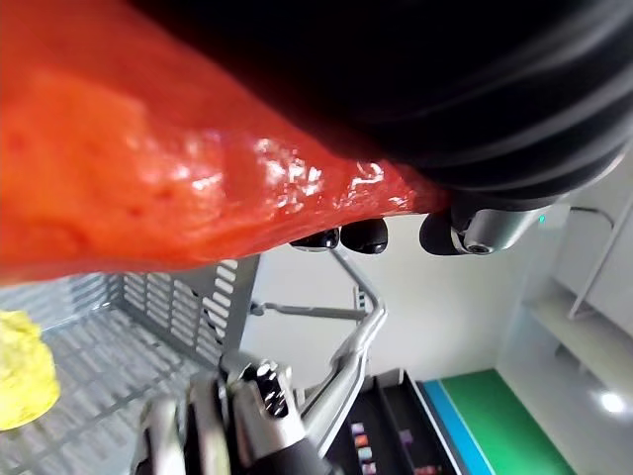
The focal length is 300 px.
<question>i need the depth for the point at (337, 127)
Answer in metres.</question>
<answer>Approx. 0.069 m</answer>
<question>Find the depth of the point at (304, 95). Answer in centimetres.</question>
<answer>Approx. 6.2 cm</answer>
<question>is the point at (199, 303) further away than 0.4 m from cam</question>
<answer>No</answer>
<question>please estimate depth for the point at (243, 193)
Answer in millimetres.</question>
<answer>Approx. 60 mm</answer>
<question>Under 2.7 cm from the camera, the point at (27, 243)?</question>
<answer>No</answer>
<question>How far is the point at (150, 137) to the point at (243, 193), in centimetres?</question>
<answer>Approx. 1.8 cm</answer>
